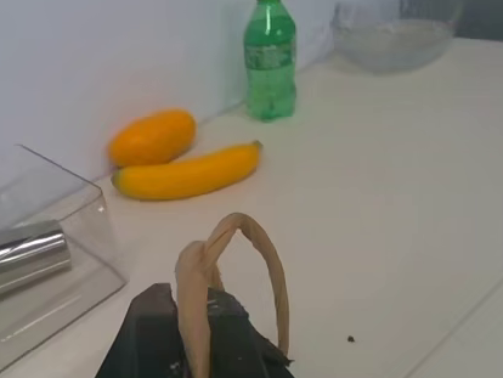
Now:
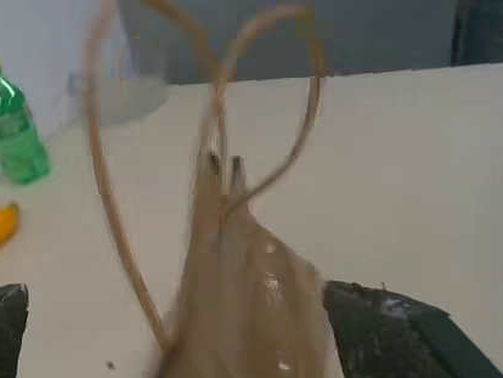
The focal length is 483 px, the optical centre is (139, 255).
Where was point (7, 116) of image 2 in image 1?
[273, 46]
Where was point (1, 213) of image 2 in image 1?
[244, 149]
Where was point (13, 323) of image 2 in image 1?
on the gripper
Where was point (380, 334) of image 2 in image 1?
on the gripper
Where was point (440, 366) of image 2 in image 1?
on the gripper
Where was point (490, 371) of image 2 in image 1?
on the gripper
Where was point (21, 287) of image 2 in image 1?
on the gripper
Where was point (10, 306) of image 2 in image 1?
on the gripper
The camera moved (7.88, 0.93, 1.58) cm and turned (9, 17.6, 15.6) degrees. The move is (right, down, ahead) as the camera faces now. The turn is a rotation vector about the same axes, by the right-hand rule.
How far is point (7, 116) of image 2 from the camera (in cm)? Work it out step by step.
Match in image 1: (273, 46)
Lens distortion: small
Corrected for the turn = (273, 46) rotated by (-9, -17.6, -15.6) degrees = (73, 127)
Shift in x = 73 - 7 = 66 px
Pixels from centre = 73 - 139 = -66 px
Depth = (focal length * move right - pixels from centre * move ahead) / shift = (483 * 7.88 - (-66) * 1.58) / 66 = (3806.04 - (-104.28)) / 66 = 3910.32 / 66 = 59.2 cm
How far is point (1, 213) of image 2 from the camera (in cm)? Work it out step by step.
Match in image 1: (244, 149)
Lens distortion: small
Corrected for the turn = (244, 149) rotated by (-9, -17.6, -15.6) degrees = (74, 223)
Shift in x = 74 - 1 = 73 px
Pixels from centre = 74 - 139 = -65 px
Depth = (focal length * move right - pixels from centre * move ahead) / shift = (483 * 7.88 - (-65) * 1.58) / 73 = (3806.04 - (-102.7)) / 73 = 3908.74 / 73 = 53.5 cm
